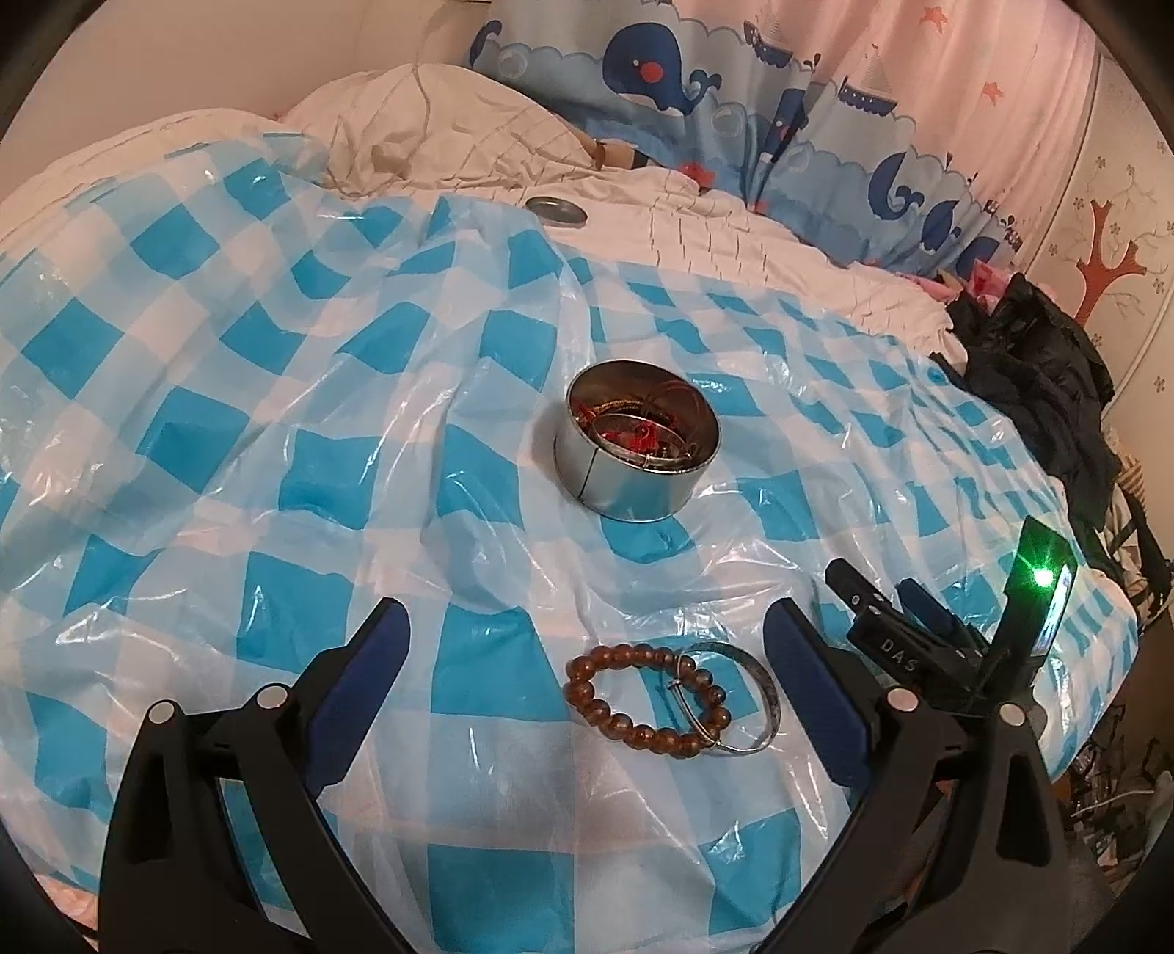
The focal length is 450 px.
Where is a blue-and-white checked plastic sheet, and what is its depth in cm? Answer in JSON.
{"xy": [279, 405], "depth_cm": 22.8}
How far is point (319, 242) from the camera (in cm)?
33.6
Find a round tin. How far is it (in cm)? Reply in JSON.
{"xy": [609, 448], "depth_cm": 24.5}
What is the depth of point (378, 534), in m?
0.221
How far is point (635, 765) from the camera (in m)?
0.163
